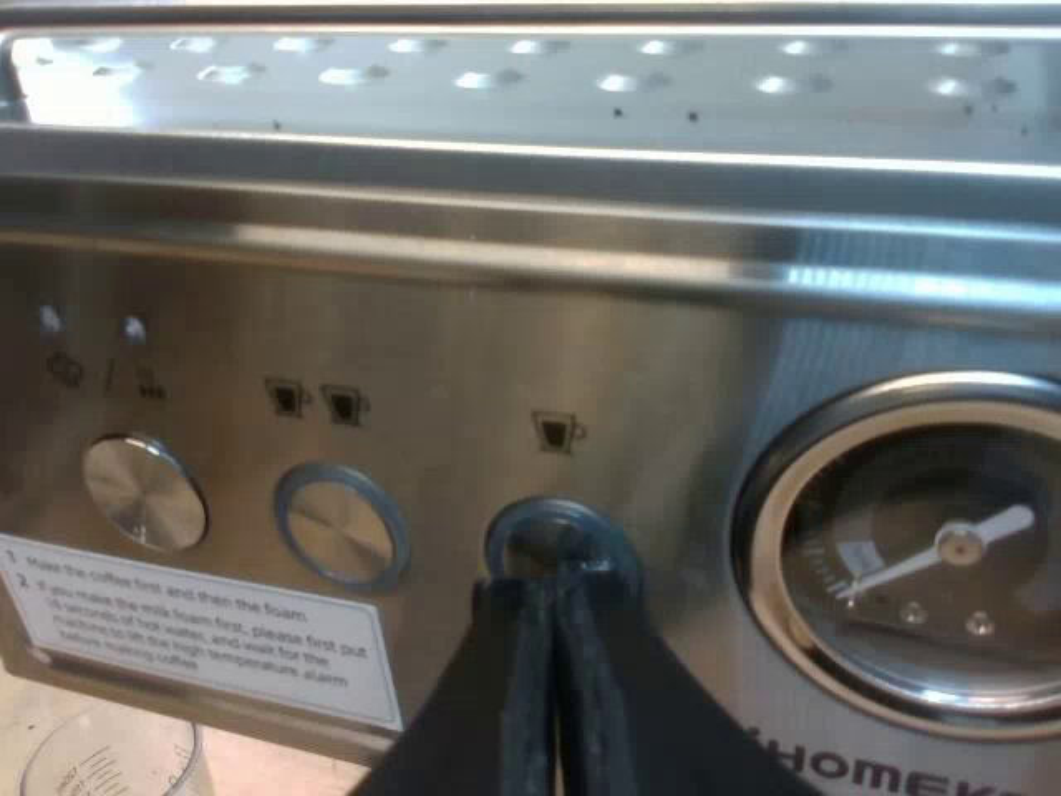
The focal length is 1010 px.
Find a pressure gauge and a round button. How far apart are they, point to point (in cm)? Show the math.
Pressure gauge: at (901, 514), depth ≈ 10.7 cm
Round button: at (138, 485), depth ≈ 13.9 cm
Difference across the image ≈ 9.3 cm
Depth difference = 13.9 − 10.7 = 3.2 cm
Total distance = √(difference across the image² + depth difference²) = √(9.3² + 3.2²) = 9.8 cm
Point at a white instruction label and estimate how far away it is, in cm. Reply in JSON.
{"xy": [274, 645], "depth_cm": 14.9}
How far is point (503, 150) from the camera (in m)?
0.101
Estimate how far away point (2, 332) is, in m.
0.132
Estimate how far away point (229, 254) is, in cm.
11.4
